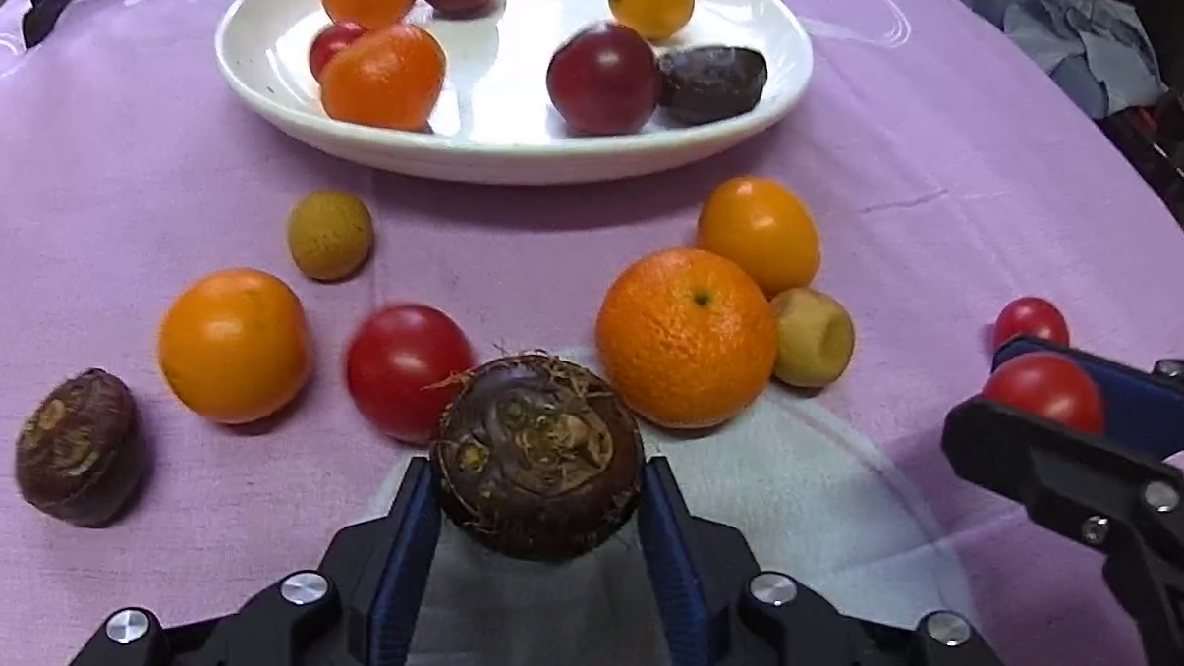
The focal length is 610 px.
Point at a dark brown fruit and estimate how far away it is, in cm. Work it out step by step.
Pixel: (536, 458)
Edge pixels: (440, 425), (637, 493)
Apparent size = sqrt((637 - 440)^2 + (493 - 425)^2) = 208 px
True size: about 3.9 cm
Distance = focal length * true size / apparent size = 610 * 3.9 / 208 = 11.4 cm
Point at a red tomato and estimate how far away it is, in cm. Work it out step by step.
Pixel: (406, 360)
Edge pixels: (372, 423), (436, 310)
Apparent size = sqrt((436 - 372)^2 + (423 - 310)^2) = 130 px
True size: about 2.9 cm
Distance = focal length * true size / apparent size = 610 * 2.9 / 130 = 13.6 cm
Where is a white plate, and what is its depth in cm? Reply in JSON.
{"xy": [275, 27], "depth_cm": 23.4}
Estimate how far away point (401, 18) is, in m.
0.249
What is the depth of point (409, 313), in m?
0.135
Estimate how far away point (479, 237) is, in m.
0.182
